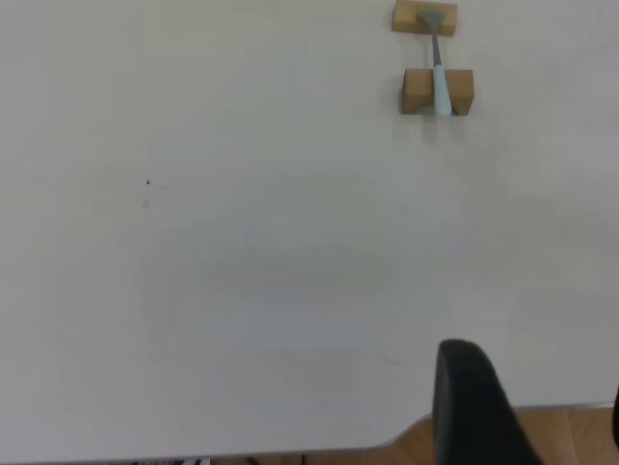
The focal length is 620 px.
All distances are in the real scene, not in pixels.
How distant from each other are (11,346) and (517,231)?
16.50 inches

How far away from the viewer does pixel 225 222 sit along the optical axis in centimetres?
53.3

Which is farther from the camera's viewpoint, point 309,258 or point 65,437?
point 309,258

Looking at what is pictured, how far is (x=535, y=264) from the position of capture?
19.98 inches

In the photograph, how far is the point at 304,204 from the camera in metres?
0.54

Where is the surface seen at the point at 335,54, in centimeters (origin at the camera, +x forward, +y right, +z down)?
(61.2, 2.6, -17.5)

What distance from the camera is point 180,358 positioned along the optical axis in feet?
1.58

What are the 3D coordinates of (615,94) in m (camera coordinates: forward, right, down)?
(0.580, 0.284, -0.128)

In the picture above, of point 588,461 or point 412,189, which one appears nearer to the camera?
point 412,189

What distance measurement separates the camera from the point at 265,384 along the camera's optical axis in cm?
47.1

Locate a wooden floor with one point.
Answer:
(410,452)

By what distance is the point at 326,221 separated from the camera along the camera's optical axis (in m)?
0.53

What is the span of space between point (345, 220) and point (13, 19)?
1.337ft

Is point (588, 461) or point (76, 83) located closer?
point (76, 83)

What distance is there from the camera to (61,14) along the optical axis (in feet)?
2.11

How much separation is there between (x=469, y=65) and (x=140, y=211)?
338 mm

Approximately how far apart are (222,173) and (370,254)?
152 millimetres

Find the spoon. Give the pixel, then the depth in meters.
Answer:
(442, 89), 0.544 meters

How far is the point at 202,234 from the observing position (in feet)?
1.74
